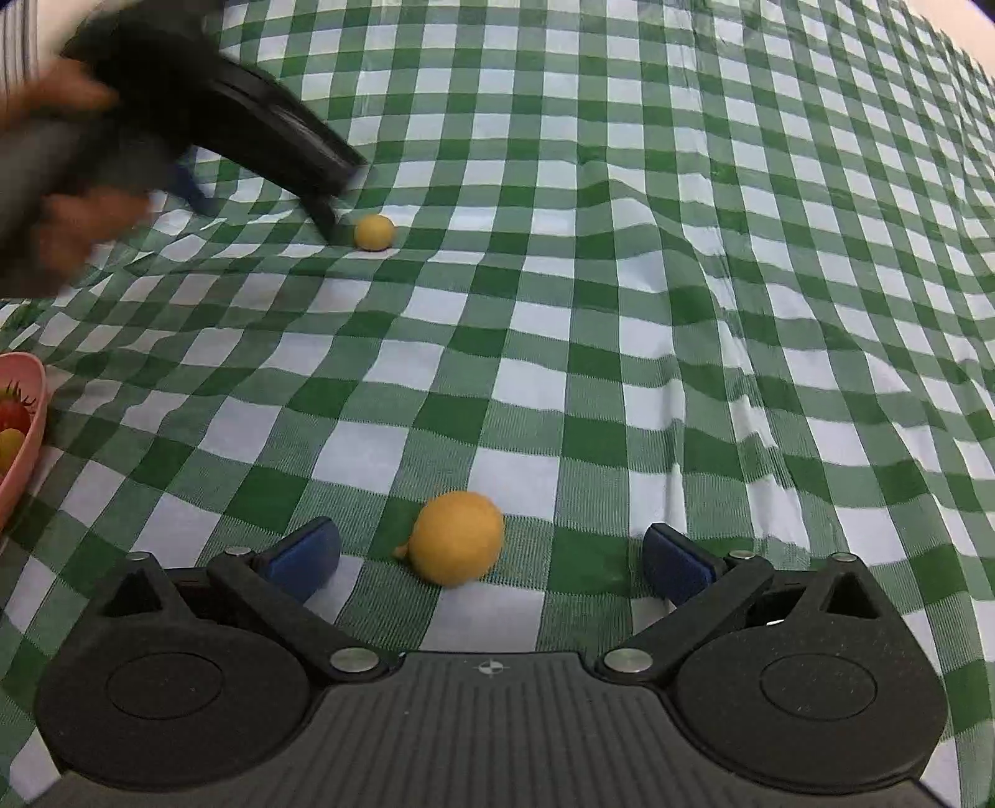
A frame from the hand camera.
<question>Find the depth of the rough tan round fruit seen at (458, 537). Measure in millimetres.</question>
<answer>126 millimetres.</answer>
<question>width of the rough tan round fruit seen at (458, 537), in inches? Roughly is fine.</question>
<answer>1 inch.</answer>
